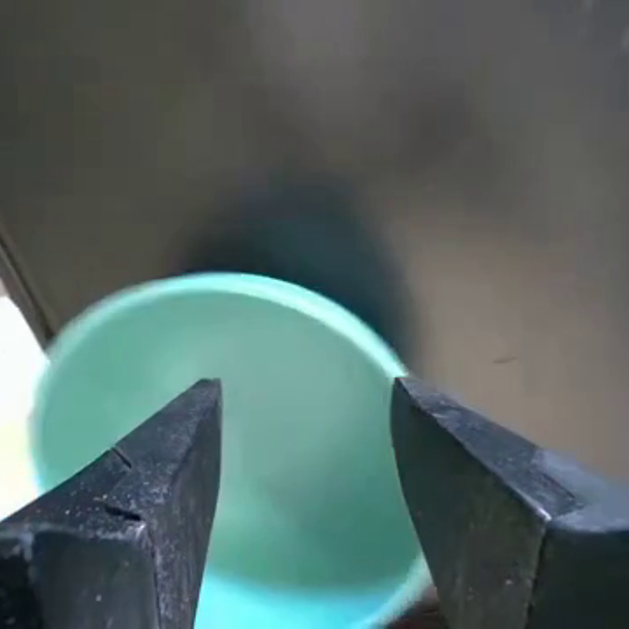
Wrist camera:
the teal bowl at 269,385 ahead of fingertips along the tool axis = 11 cm
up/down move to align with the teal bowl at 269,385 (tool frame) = down 5 cm
